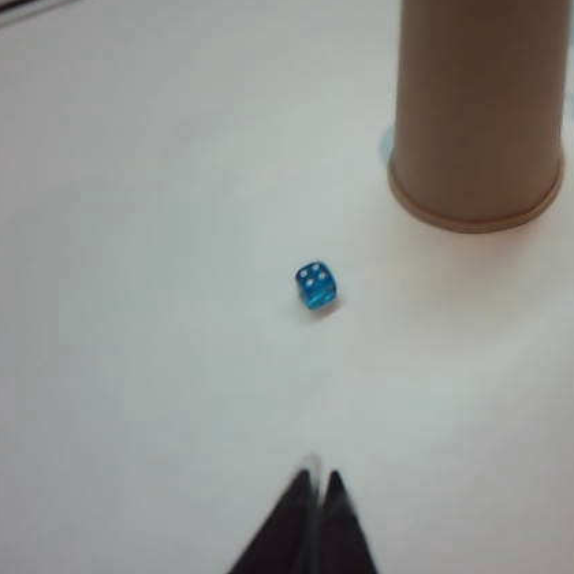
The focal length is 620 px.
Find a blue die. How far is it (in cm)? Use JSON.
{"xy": [317, 290], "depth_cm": 21.8}
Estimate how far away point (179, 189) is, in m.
0.27
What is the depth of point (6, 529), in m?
0.18
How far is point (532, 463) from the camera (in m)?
0.18
